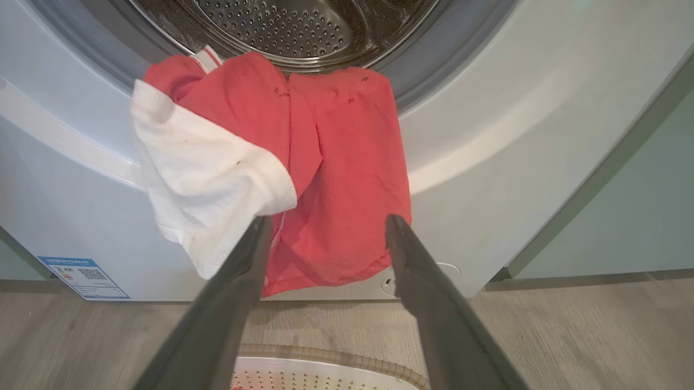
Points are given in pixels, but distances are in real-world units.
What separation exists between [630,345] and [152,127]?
746mm

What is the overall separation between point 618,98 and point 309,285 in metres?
0.330

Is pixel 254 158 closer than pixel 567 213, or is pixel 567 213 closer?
pixel 254 158

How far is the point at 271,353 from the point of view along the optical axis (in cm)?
28.8

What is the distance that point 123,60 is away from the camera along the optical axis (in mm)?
197

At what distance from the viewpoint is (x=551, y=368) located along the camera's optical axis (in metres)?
0.444

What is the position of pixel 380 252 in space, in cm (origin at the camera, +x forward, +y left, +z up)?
(28.7, -3.3, -5.6)

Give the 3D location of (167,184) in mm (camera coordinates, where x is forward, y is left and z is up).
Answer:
(209, 132, 8)

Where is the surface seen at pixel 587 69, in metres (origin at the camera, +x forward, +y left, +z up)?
(0.205, -0.173, 0.090)

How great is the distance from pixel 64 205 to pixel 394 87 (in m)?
0.329

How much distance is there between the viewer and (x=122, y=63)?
198mm

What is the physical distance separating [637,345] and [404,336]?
0.409 metres

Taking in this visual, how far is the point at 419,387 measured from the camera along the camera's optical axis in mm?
275

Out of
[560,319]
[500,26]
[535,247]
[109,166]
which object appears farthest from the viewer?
[560,319]

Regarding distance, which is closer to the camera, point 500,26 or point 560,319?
point 500,26

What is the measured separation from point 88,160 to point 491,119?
0.344m

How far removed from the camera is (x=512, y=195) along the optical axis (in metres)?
0.297

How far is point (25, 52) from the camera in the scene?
181 mm

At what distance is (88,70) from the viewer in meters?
0.195

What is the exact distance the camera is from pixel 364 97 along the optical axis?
0.735 feet

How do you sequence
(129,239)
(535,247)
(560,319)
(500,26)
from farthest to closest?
(560,319)
(535,247)
(129,239)
(500,26)

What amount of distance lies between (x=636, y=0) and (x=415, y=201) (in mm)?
211

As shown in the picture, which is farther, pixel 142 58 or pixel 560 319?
pixel 560 319
